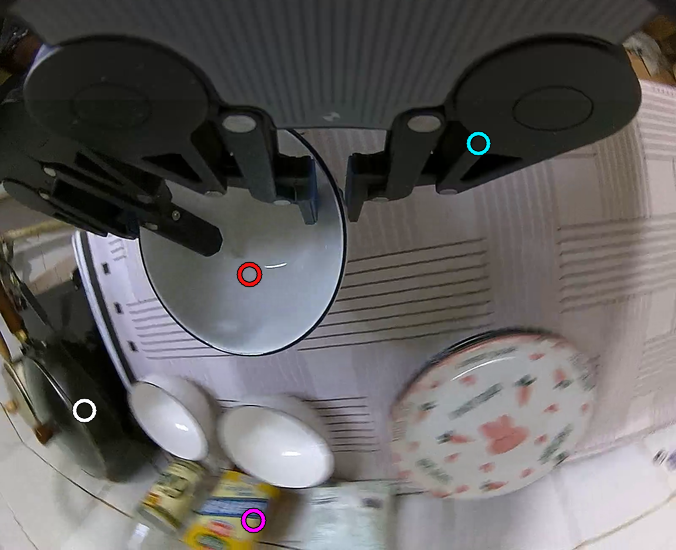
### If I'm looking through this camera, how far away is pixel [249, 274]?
188 mm

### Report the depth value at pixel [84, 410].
340 mm

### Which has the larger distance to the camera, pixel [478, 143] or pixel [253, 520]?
pixel [253, 520]

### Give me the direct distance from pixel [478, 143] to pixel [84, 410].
545 mm

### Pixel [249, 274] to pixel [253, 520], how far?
291 mm

